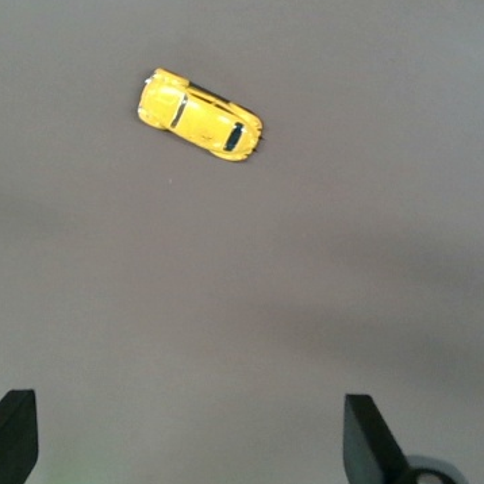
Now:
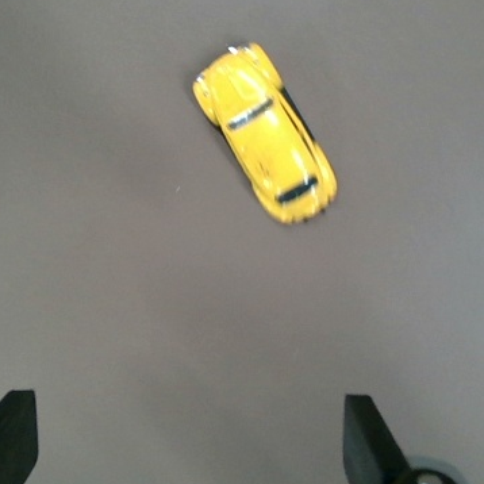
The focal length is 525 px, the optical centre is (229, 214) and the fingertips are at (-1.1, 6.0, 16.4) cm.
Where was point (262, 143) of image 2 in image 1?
[195, 123]
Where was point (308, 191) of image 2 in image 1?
[241, 132]
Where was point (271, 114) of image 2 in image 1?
[190, 103]
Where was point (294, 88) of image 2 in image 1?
[197, 77]
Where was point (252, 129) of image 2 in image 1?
[184, 119]
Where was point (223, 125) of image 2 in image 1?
[169, 127]
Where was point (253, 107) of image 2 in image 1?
[178, 106]
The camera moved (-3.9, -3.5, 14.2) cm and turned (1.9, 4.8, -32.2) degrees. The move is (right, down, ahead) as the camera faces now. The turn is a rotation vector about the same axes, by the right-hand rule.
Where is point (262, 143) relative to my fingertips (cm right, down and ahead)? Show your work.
Match in image 1: (195, 123)
Lens distortion: small
Without the rotation = (195, 123) rotated by (-1.9, -4.8, 32.2) degrees = (202, 123)
Disparity in x = 202 − 262 = -60 px
Pixels from centre = 202 − 229 = -27 px
Depth = (focal length × move right − pixels from centre × move ahead) / disparity = (525 × (-3.9) − (-27) × 14.2) / (-60) = (-2047.5 − (-383.4)) / (-60) = -1664.1 / (-60) = 27.7 cm
Right of the camera = (x − centre x) × depth / focal length = (262 − 229) × 27.7 / 525 = 1.7 cm
Down from the camera = (y − centre y) × depth / focal length = (143 − 214) × 27.7 / 525 = -3.7 cm
From the fingertips = (right, down, depth) − fingertips = (1.7, -3.7, 27.7) − (-1.1, 6.0, 16.4) = (2.8, -9.7, 11.3) cm
Between the fingers? no
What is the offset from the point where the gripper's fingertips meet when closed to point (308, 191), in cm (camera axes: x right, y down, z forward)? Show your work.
Match in image 1: (241, 132)
Lens distortion: small
Without the rotation = (241, 132) rotated by (-1.9, -4.8, 32.2) degrees = (236, 156)
Disparity in x = 236 − 308 = -72 px
Pixels from centre = 236 − 229 = 7 px
Depth = (focal length × move right − pixels from centre × move ahead) / disparity = (525 × (-3.9) − 7 × 14.2) / (-72) = (-2047.5 − 99.4) / (-72) = -2146.9 / (-72) = 29.8 cm
Right of the camera = (x − centre x) × depth / focal length = (308 − 229) × 29.8 / 525 = 4.5 cm
Down from the camera = (y − centre y) × depth / focal length = (191 − 214) × 29.8 / 525 = -1.3 cm
From the fingertips = (right, down, depth) − fingertips = (4.5, -1.3, 29.8) − (-1.1, 6.0, 16.4) = (5.6, -7.3, 13.4) cm
Between the fingers? no
